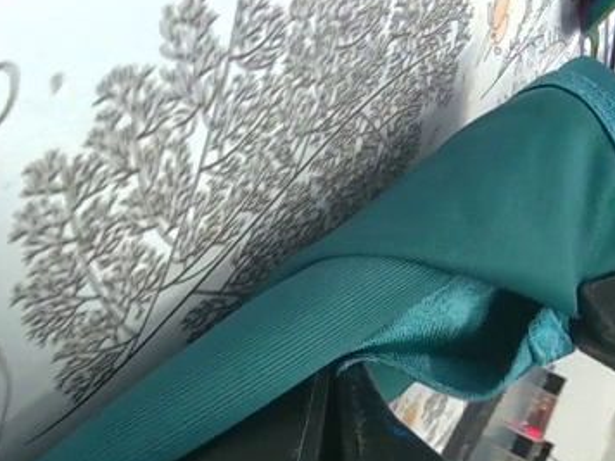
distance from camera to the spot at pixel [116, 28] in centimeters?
~8.0 centimeters.
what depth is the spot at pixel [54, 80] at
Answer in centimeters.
~7.6 centimeters.
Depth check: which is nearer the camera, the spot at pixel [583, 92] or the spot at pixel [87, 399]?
The spot at pixel [87, 399].
